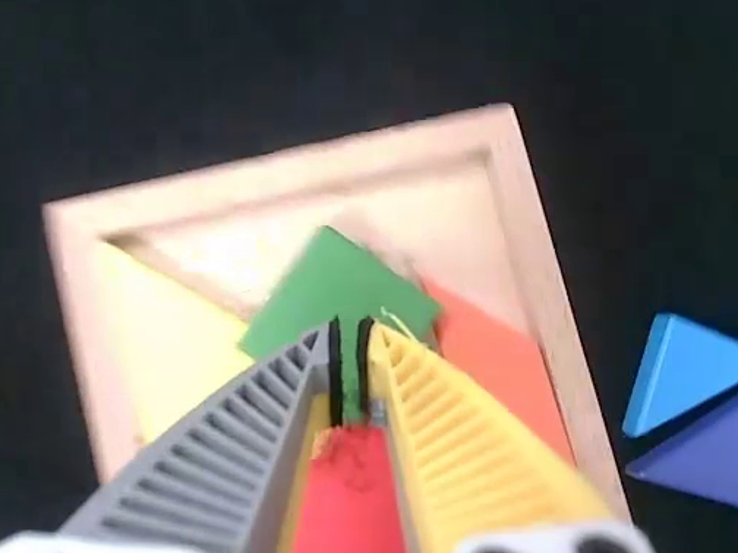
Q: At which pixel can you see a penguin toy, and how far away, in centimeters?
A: Penguin toy not found
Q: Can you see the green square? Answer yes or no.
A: Yes
